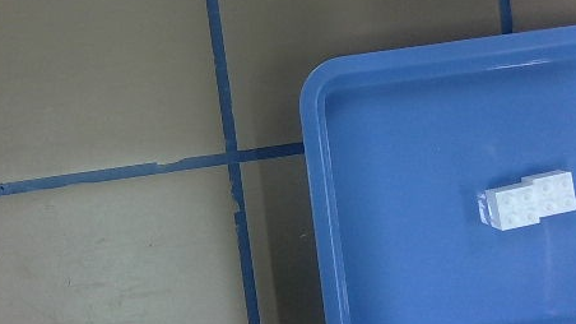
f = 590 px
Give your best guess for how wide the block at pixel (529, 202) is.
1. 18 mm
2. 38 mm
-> 2.
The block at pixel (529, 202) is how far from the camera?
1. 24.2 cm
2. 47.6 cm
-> 2.
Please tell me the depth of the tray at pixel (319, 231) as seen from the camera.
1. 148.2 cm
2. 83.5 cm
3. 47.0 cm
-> 3.
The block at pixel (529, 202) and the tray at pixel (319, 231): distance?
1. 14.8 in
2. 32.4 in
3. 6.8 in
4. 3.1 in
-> 3.
